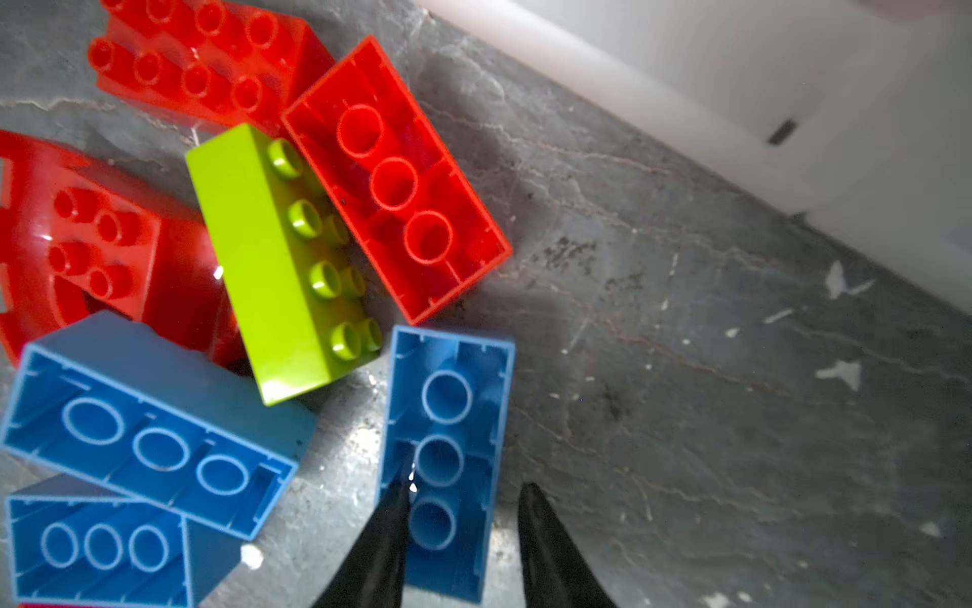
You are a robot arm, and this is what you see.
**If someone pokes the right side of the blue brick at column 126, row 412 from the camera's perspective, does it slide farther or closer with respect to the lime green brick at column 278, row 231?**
Farther.

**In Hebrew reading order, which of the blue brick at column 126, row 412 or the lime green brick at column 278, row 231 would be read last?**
The blue brick.

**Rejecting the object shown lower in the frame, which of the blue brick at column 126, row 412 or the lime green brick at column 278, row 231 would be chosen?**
The lime green brick.

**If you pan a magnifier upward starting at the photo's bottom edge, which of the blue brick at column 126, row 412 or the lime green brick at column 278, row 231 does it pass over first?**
The blue brick.

